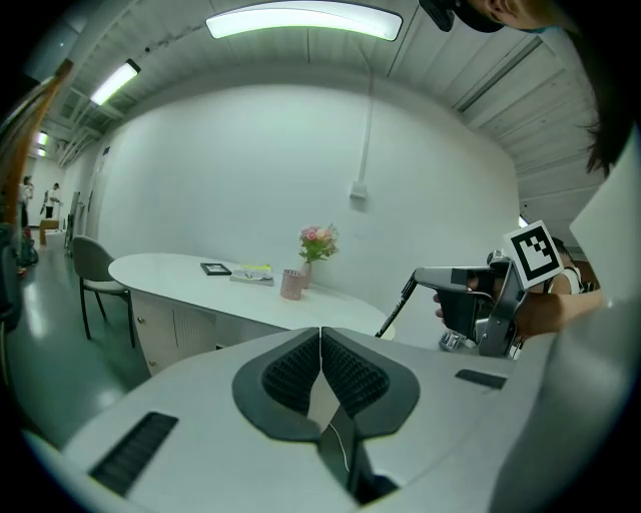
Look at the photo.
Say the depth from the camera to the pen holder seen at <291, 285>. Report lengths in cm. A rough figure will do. 57 cm.
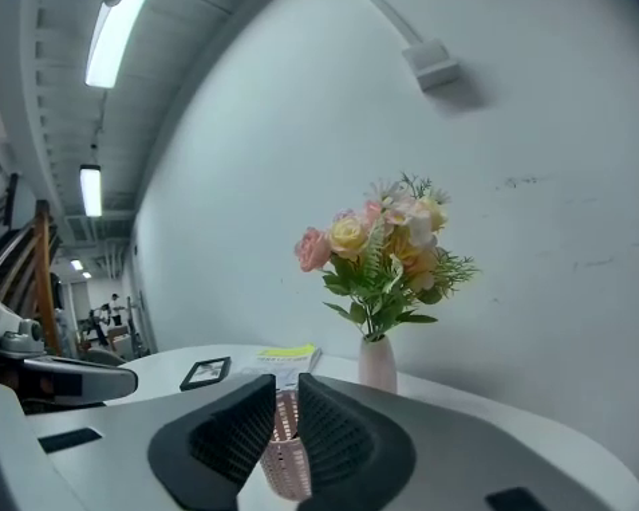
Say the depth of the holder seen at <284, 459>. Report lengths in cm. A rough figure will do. 14 cm.
